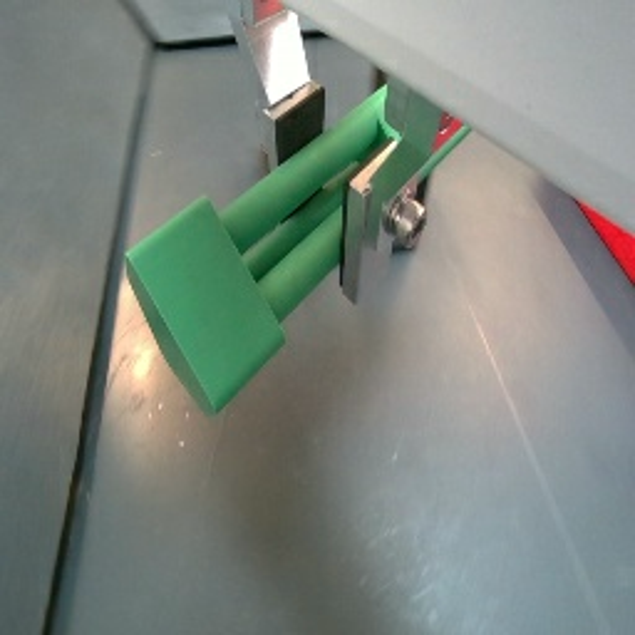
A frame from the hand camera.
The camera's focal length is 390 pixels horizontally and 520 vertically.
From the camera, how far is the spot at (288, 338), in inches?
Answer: approximately 10.0 inches
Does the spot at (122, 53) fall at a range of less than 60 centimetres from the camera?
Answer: yep
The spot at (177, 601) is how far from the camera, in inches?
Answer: approximately 7.1 inches
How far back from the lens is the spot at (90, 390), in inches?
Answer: approximately 9.2 inches
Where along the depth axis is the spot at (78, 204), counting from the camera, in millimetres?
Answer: approximately 276 millimetres
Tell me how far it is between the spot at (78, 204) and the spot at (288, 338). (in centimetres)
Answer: approximately 17.0 centimetres
